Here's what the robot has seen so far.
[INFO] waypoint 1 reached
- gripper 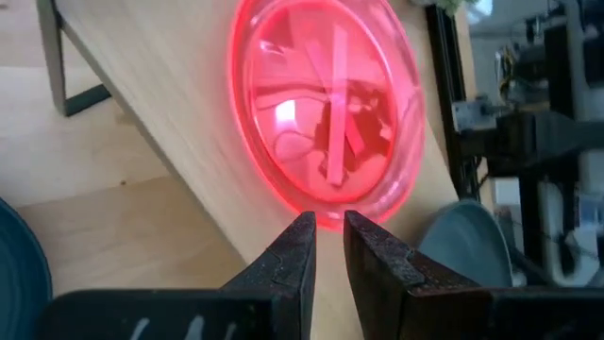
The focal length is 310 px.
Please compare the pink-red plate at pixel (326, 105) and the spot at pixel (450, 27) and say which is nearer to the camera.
pink-red plate at pixel (326, 105)
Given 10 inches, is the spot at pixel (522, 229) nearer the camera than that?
no
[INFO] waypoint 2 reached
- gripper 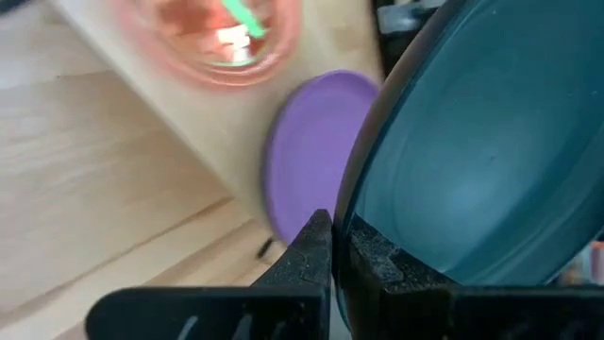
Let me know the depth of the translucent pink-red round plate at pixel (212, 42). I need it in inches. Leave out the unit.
9.4
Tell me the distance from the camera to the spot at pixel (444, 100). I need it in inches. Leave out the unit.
4.2
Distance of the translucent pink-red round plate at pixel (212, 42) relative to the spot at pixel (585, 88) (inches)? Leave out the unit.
9.1
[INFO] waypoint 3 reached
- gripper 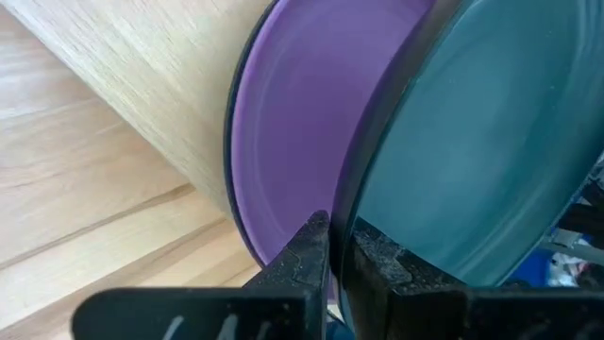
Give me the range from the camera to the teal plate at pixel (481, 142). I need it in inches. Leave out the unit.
5.4
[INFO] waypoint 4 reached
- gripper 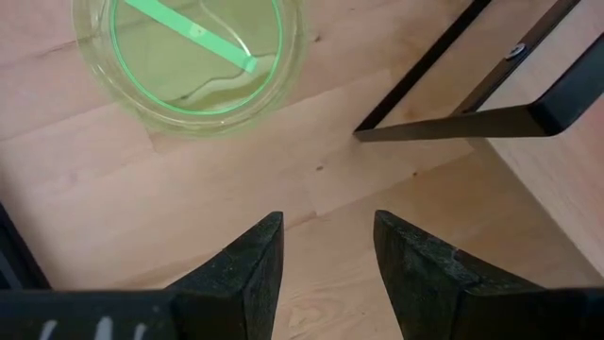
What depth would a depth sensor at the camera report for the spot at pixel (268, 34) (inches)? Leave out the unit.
9.2
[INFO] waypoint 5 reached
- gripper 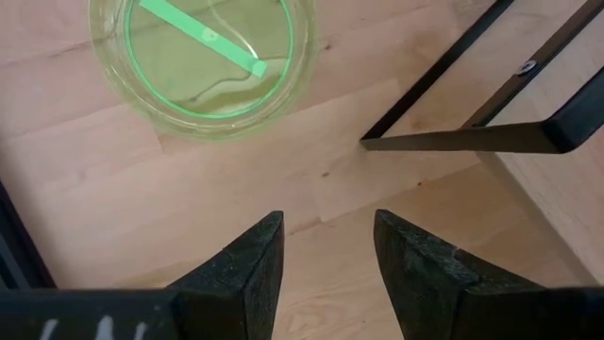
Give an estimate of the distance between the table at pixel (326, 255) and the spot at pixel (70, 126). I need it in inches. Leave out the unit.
8.7
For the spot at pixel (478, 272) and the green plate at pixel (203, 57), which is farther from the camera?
green plate at pixel (203, 57)
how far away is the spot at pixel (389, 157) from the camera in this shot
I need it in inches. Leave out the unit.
10.3
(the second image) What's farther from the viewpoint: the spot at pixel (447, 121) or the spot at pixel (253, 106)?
spot at pixel (253, 106)
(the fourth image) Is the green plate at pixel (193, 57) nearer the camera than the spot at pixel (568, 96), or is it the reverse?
spot at pixel (568, 96)
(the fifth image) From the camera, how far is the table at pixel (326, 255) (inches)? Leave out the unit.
10.4
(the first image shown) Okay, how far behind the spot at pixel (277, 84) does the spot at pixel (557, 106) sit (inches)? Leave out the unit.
23.1
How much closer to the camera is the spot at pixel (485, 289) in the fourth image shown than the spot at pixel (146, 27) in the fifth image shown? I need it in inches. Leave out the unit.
6.6
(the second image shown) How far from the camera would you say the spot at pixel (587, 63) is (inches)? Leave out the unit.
4.8
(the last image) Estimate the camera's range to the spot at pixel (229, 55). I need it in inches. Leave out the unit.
9.2
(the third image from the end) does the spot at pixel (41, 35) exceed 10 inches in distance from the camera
no
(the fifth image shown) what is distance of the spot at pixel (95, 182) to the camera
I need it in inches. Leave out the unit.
9.1
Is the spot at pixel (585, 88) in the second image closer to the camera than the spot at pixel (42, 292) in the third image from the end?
yes
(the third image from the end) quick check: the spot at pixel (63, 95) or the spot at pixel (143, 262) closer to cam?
spot at pixel (63, 95)
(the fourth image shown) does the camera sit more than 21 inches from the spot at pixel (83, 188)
no
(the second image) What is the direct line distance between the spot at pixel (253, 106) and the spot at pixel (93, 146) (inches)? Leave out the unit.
7.2
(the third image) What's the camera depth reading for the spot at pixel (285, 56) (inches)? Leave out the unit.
5.4
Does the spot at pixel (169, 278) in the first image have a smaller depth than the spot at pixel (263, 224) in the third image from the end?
no
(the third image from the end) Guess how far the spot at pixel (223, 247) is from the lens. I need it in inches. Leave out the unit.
12.9
